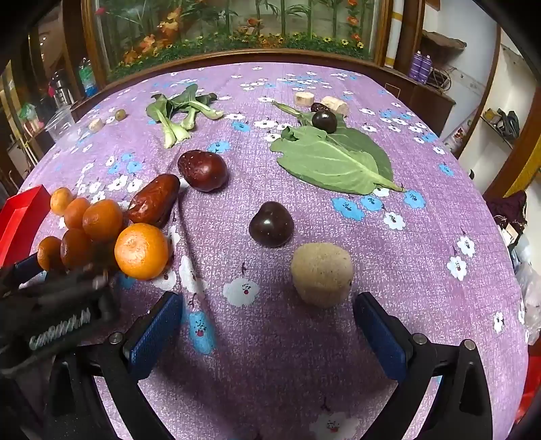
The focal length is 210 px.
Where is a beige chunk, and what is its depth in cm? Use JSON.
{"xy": [322, 268], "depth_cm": 10.0}
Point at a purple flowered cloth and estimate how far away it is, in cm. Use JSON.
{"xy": [254, 361], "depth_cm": 9.4}
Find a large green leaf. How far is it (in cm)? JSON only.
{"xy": [316, 159], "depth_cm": 17.2}
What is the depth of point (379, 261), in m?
0.125
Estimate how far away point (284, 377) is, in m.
0.089
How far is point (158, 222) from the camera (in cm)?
13.3
